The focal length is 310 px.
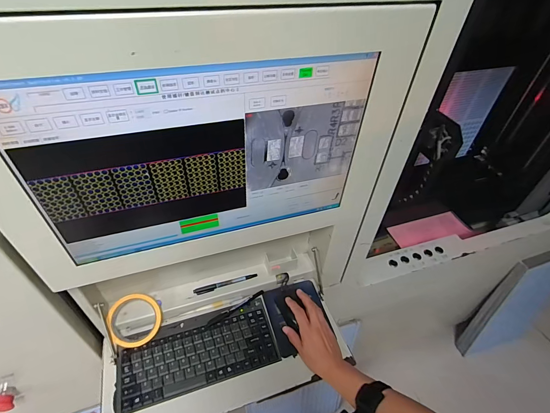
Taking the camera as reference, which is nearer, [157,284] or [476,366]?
[157,284]

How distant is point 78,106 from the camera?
29.5 centimetres

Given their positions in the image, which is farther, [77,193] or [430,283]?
[430,283]

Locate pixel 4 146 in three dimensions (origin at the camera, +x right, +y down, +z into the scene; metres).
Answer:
(-0.259, -0.057, 0.295)

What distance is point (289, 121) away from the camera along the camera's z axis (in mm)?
389

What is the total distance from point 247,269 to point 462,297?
3.711ft

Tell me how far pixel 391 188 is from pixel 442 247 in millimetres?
518

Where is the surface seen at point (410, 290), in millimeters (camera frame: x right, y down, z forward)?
(654, 405, 1496)

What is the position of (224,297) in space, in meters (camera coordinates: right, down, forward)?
(-0.110, 0.195, 0.667)

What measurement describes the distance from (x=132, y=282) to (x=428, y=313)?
4.590ft

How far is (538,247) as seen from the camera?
1268 millimetres

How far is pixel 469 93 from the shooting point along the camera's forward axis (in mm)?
946

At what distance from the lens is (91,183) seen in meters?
0.354

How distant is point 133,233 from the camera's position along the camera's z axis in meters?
0.441

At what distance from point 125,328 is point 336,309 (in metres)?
1.321

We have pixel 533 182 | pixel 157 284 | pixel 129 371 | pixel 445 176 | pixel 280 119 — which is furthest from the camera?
pixel 445 176

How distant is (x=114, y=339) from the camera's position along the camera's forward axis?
0.575m

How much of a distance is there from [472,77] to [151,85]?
957 millimetres

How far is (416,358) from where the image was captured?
160.1 cm

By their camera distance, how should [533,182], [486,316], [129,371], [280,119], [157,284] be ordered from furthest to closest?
[486,316] → [533,182] → [157,284] → [129,371] → [280,119]

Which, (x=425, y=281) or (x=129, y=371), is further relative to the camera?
(x=425, y=281)

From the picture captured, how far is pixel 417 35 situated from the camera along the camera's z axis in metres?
0.369

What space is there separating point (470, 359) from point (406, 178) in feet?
3.524
